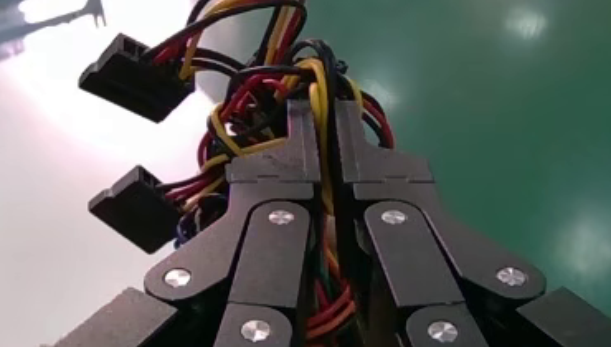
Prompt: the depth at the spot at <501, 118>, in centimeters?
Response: I'd estimate 193.9 centimeters.

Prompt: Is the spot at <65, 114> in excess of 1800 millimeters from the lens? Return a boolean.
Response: false

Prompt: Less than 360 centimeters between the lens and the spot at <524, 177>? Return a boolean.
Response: true

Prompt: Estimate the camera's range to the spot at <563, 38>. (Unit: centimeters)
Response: About 222.4 centimeters.

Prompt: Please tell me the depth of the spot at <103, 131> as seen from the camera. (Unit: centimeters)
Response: I'd estimate 78.2 centimeters.

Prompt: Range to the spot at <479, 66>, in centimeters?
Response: Depth: 212.5 centimeters.

